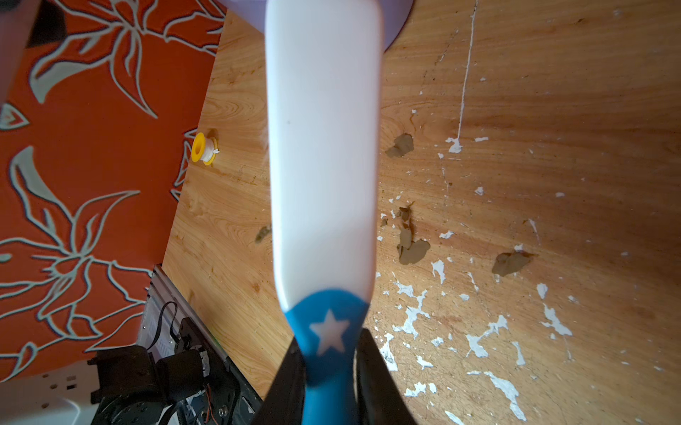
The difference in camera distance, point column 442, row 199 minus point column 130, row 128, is -28 centimetres.
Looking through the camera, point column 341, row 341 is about 7 centimetres away.
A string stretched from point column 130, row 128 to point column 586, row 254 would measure 72 centimetres.
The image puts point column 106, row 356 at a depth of 31 centimetres.
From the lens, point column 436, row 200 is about 22 centimetres away.
